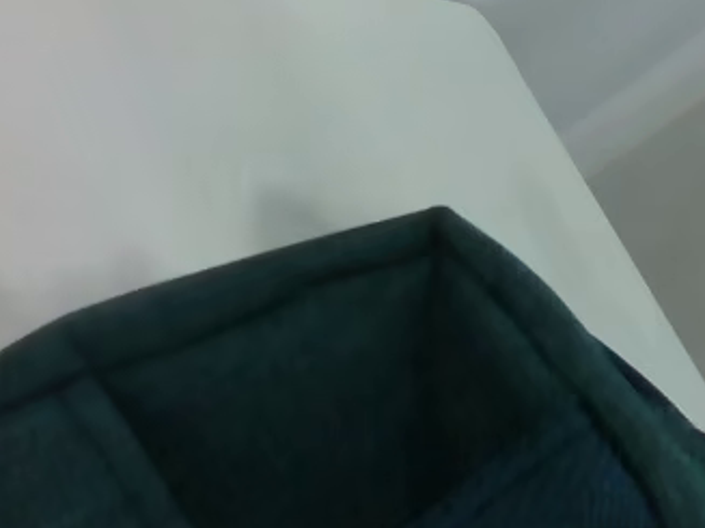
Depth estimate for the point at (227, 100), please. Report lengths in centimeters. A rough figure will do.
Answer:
55 centimeters
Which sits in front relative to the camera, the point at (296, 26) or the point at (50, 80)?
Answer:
The point at (50, 80)
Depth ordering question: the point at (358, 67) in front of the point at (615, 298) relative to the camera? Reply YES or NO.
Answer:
YES
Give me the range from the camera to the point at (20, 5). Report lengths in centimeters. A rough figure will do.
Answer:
47 centimeters
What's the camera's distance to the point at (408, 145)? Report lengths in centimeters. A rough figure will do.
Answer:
67 centimeters
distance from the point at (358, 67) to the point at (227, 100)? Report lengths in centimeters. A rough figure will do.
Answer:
14 centimeters
